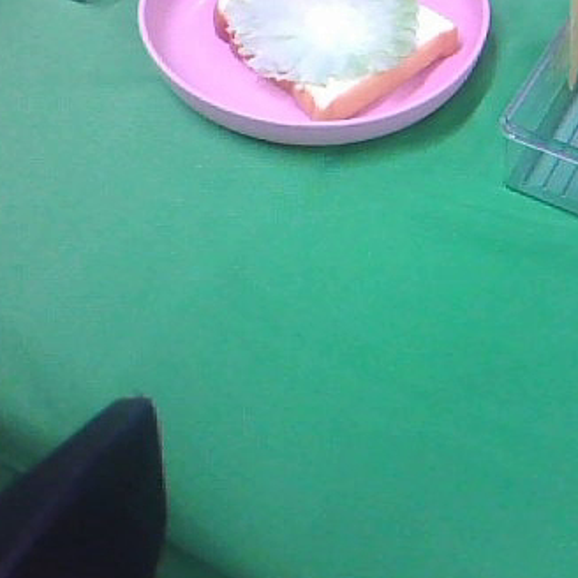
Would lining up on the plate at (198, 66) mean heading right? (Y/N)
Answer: N
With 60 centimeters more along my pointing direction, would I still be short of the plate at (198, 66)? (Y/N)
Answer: N
